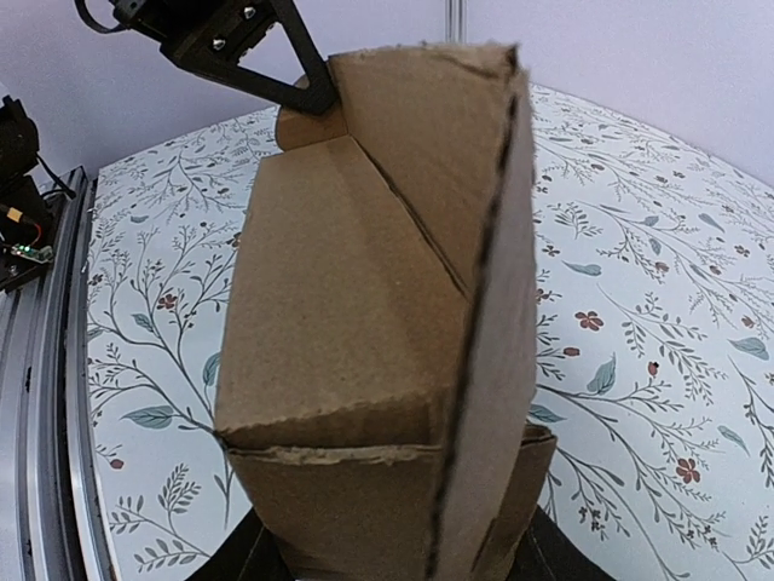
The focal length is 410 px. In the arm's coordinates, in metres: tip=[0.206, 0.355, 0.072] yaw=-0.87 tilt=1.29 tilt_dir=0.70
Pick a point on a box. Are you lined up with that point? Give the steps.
Box: at (377, 390)
Where the gripper would land if it went straight down: (393, 500)
Error right in the image ≈ -0.002 m
Error up in the image ≈ -0.001 m
Image right, in the arm's axes = (cos(yaw), sin(yaw)) = (cos(-0.87), sin(-0.87)) = (0.645, -0.764)
Image up, in the arm's axes = (-sin(yaw), cos(yaw)) = (0.764, 0.645)
Move = error right × image right + error up × image up = -0.002 × (0.645, -0.764) + (-0.001) × (0.764, 0.645) = (-0.002, 0.001) m
New position = tip + move = (0.206, 0.355) + (-0.002, 0.001) = (0.204, 0.356) m
Length of the move = √((-0.002)² + 0.001²) = 0.002 m
Lined up (within 0.02 m)? 0.002 < 0.02, so yes
